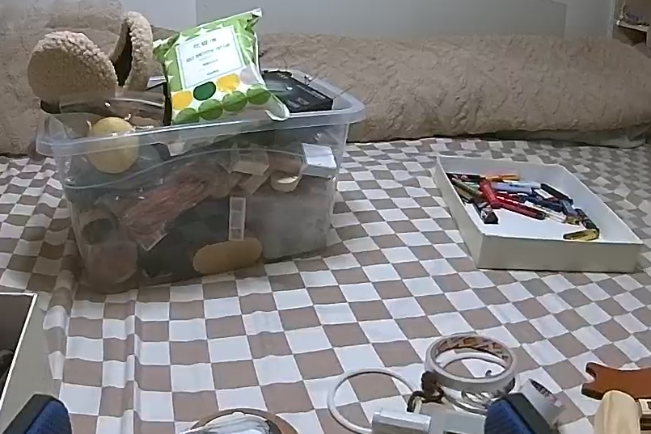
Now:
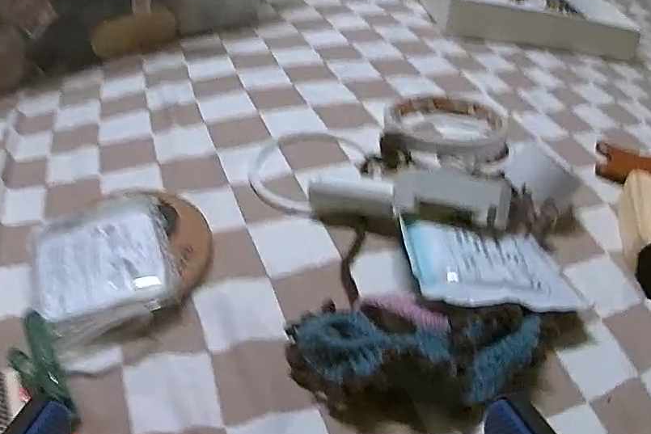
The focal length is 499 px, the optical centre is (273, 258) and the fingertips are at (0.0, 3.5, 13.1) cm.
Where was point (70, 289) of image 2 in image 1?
out of view
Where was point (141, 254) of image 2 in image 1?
out of view
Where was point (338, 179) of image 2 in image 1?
[392, 415]
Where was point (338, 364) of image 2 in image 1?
out of view
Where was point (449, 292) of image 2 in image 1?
out of view
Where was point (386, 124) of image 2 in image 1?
[426, 362]
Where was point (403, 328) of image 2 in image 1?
out of view
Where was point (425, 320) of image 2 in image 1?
out of view
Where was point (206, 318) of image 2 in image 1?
out of view
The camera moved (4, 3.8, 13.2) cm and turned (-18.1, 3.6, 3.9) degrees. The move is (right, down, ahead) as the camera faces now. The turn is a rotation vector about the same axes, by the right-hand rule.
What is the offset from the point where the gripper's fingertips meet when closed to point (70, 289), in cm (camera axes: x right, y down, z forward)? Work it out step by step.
In image 1: out of view, so can't triangulate
Depth ≈ 22.6 cm
Right of the camera ≈ -9.8 cm
Down from the camera ≈ 1.5 cm
Offset = (right, down, depth) − fingertips = (-9.8, 1.5, 22.6) − (0.0, 3.5, 13.1) = (-9.8, -2.0, 9.5) cm
Between the fingers? no
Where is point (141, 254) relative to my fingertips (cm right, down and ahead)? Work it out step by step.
In image 1: out of view, so can't triangulate
Depth ≈ 24.1 cm
Right of the camera = (x − centre x) × depth ÷ focal length = (141 − 273) × 24.1 ÷ 499 = -6.4 cm
Down from the camera = (y − centre y) × depth ÷ focal length = (254 − 258) × 24.1 ÷ 499 = -0.2 cm
Offset = (right, down, depth) − fingertips = (-6.4, -0.2, 24.1) − (0.0, 3.5, 13.1) = (-6.4, -3.7, 11.0) cm
Between the fingers? no
